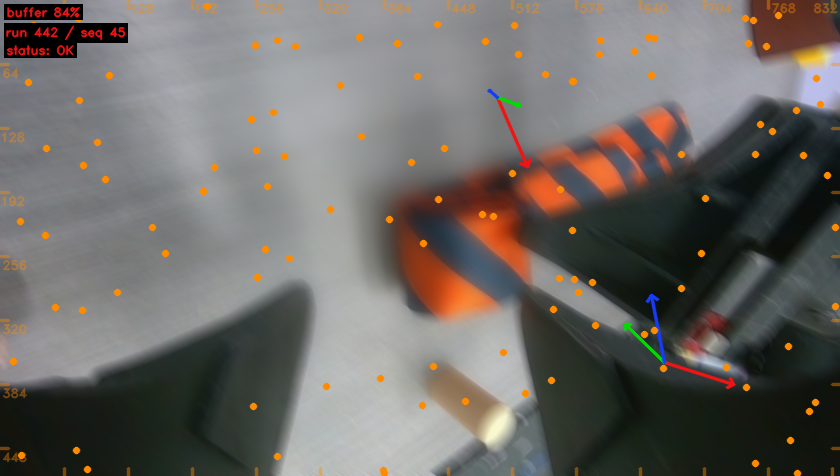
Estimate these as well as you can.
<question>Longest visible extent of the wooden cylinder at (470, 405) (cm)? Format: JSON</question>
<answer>{"value_cm": 5.6}</answer>
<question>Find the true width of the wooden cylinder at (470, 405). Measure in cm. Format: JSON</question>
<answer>{"value_cm": 2.3}</answer>
